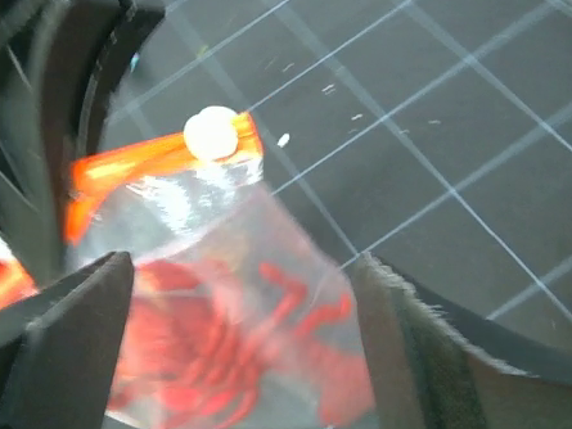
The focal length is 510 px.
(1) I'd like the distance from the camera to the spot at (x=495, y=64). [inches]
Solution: 20.6
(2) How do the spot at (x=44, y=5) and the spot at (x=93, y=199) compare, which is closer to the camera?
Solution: spot at (x=44, y=5)
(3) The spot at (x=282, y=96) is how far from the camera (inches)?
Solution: 22.1
